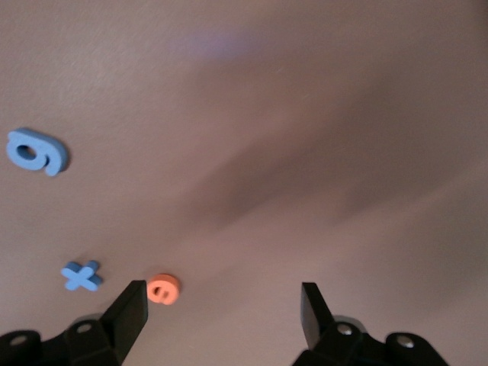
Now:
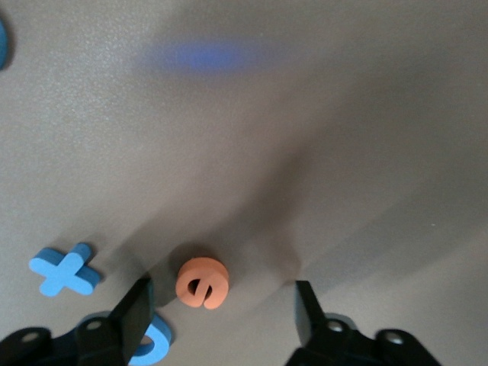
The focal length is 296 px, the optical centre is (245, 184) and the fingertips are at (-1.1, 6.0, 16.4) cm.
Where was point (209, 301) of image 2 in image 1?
[166, 300]
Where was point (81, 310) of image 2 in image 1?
[88, 300]
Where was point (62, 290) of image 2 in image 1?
[78, 287]
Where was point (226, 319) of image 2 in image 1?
[176, 311]
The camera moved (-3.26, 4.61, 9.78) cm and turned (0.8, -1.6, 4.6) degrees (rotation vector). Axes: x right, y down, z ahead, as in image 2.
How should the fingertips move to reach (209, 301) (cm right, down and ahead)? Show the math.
Same point in image 1: (166, 300)
Lens distortion: small
With the camera's turn undone = (166, 300) rotated by (-0.8, 1.6, -4.6) degrees = (184, 310)
Parallax in x = 184 − 209 = -25 px
Pixels from centre = 184 − 245 = -61 px
Depth = (focal length × move right − pixels from centre × move ahead) / parallax = (296 × (-3.26) − (-61) × 9.78) / (-25) = (-964.96 − (-596.58)) / (-25) = -368.38 / (-25) = 14.7 cm
Right of the camera = (x − centre x) × depth / focal length = (209 − 245) × 14.7 / 296 = -1.8 cm
Down from the camera = (y − centre y) × depth / focal length = (301 − 184) × 14.7 / 296 = 5.8 cm
Offset = (right, down, depth) − fingertips = (-1.8, 5.8, 14.7) − (-1.1, 6.0, 16.4) = (-0.7, -0.2, -1.7) cm
If I closed now, would that point be between the fingertips? yes
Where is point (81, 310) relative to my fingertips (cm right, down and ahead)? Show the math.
Same point in image 1: (88, 300)
Lens distortion: small
With the camera's turn undone = (88, 300) rotated by (-0.8, 1.6, -4.6) degrees = (107, 315)
Parallax in x = 107 − 81 = 26 px
Pixels from centre = 107 − 245 = -138 px
Depth = (focal length × move right − pixels from centre × move ahead) / parallax = (296 × (-3.26) − (-138) × 9.78) / 26 = (-964.96 − (-1349.64)) / 26 = 384.68 / 26 = 14.8 cm
Right of the camera = (x − centre x) × depth / focal length = (81 − 245) × 14.8 / 296 = -8.2 cm
Down from the camera = (y − centre y) × depth / focal length = (310 − 184) × 14.8 / 296 = 6.3 cm
Offset = (right, down, depth) − fingertips = (-8.2, 6.3, 14.8) − (-1.1, 6.0, 16.4) = (-7.1, 0.3, -1.6) cm
If I closed now, would that point be between the fingertips? no
